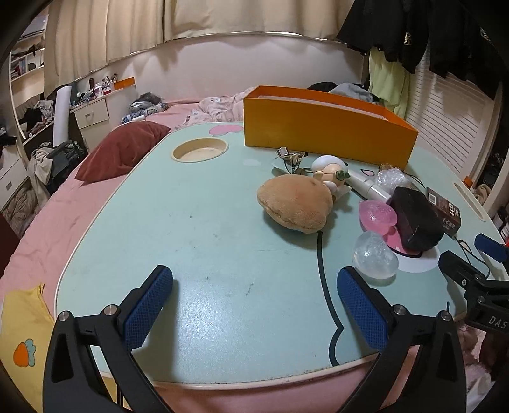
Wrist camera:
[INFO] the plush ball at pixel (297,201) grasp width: 5 cm
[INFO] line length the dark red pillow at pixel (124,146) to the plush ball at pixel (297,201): 82 cm
